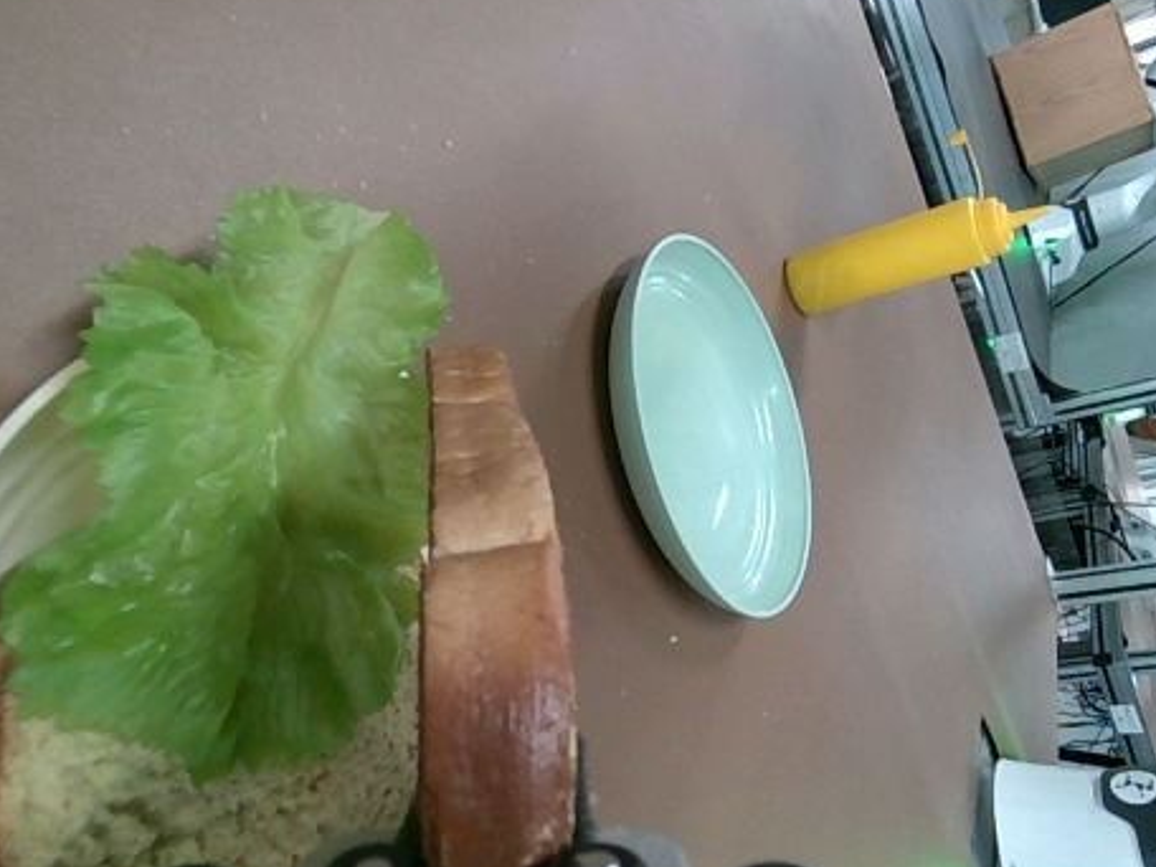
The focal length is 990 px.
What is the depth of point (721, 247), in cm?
62.5
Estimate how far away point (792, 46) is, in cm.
90.5
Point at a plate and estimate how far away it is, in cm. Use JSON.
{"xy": [703, 406], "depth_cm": 52.3}
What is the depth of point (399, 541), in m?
0.25
